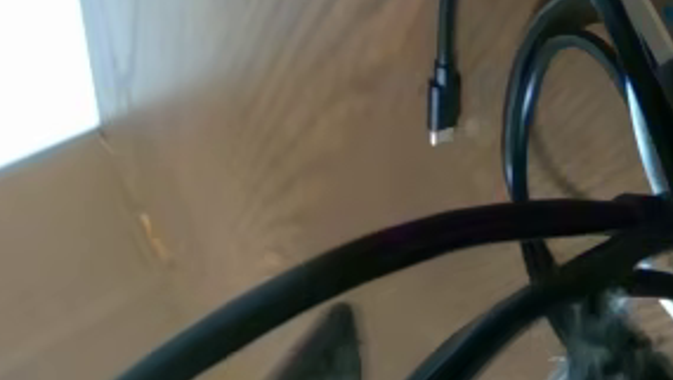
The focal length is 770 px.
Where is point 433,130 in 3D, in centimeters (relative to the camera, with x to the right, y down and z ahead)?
(3.2, -1.9, 24.9)

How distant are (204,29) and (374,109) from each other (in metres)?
0.185

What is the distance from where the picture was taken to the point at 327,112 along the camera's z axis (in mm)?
343

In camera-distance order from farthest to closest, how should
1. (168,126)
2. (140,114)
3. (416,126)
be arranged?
(140,114) → (168,126) → (416,126)

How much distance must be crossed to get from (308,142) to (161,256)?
2.252ft

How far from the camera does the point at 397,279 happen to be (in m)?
0.367

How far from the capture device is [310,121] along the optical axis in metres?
0.367

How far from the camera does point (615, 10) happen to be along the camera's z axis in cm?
12.6

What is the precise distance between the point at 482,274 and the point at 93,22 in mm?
581

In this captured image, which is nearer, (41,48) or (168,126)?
(168,126)

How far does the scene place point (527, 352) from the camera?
287 millimetres

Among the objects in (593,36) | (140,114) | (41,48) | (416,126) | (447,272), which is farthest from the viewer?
(41,48)

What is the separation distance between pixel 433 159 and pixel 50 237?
0.834m

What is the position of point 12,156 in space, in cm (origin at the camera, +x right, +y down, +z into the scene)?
(-39.6, -4.5, 101.6)

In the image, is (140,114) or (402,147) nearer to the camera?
(402,147)

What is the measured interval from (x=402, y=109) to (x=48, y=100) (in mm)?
754

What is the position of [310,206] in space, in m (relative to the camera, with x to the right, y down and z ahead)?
(-0.012, 0.008, 0.427)

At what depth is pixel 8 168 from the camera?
1022 millimetres

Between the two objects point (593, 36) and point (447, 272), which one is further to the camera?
point (447, 272)

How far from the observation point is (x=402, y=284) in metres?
0.367

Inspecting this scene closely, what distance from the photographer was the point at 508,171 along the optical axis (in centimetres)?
21.6

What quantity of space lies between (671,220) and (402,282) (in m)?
0.257

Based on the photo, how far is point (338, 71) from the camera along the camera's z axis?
313mm
